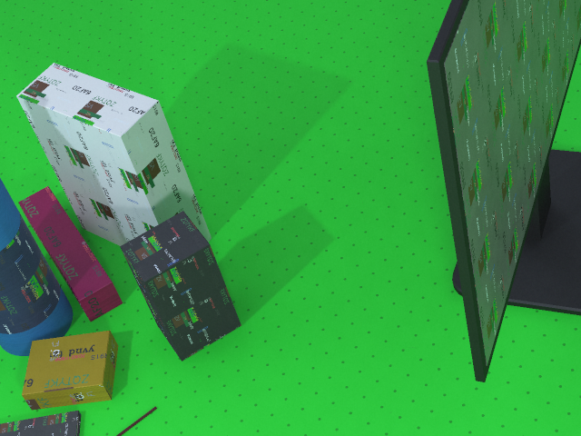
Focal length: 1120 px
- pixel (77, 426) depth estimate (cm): 113.8
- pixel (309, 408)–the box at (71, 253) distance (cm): 34.2
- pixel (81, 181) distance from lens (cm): 124.2
